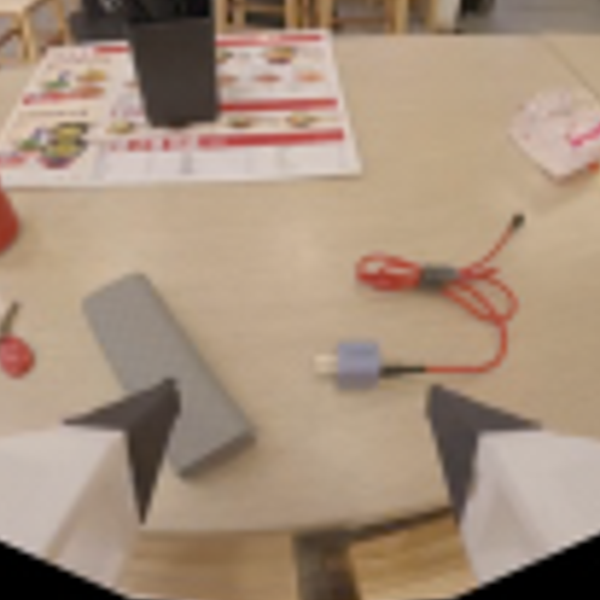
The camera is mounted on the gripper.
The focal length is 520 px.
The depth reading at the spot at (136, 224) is 17.7 in.
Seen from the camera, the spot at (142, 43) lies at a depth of 17.1 in.
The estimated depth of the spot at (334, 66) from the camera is 23.5 in.
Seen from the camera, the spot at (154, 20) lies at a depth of 18.1 in.
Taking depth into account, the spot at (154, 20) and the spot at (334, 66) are 9.6 in apart.
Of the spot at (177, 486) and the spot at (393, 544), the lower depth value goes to the spot at (177, 486).
